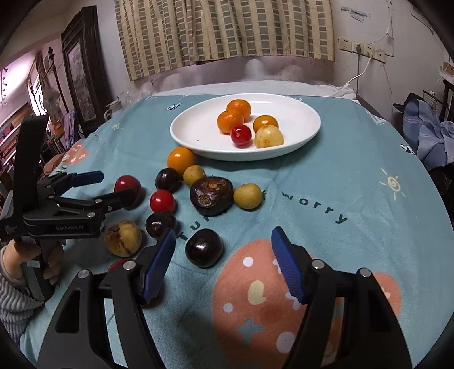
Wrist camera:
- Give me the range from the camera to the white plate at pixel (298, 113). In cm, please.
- 28.8 cm
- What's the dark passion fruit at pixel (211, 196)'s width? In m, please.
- 0.043 m
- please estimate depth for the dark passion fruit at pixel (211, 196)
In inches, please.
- 6.6 in
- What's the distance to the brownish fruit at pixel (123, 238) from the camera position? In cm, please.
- 13.8 cm
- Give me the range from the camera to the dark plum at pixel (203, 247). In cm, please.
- 12.7 cm
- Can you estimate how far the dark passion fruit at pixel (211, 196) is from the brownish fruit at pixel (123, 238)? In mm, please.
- 97 mm
